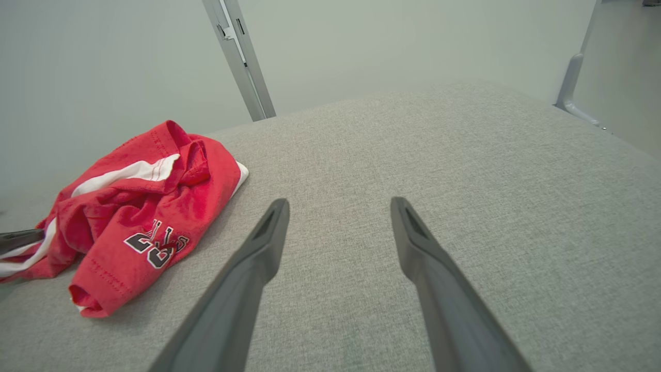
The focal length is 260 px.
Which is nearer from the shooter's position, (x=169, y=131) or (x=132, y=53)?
(x=169, y=131)

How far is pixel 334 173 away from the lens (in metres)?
0.259

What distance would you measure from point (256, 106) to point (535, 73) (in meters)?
0.857

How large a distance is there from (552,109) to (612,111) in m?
0.805

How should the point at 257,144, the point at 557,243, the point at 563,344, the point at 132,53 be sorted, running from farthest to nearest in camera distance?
the point at 132,53
the point at 257,144
the point at 557,243
the point at 563,344

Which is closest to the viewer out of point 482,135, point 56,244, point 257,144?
point 56,244

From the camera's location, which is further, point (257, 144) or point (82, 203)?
point (257, 144)

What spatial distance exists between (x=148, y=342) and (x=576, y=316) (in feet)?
0.859

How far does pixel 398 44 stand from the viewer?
2.057ft

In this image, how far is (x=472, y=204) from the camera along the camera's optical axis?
0.206m

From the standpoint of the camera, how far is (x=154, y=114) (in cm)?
64.8

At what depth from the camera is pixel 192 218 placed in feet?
0.695

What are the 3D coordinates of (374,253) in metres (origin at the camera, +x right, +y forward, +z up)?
(0.033, 0.185, -0.051)

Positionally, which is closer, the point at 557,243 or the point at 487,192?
the point at 557,243

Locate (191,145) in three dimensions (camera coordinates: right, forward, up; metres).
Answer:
(-0.131, 0.240, 0.037)

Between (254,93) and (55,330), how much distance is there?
591mm

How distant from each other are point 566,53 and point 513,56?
0.691 ft

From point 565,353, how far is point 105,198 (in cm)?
33.0

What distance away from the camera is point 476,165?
241 millimetres

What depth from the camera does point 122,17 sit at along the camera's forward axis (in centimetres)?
51.4

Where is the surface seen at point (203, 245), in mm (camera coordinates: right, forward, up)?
(-107, 214, -51)

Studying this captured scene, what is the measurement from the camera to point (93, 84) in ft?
1.903

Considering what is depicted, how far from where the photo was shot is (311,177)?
260mm
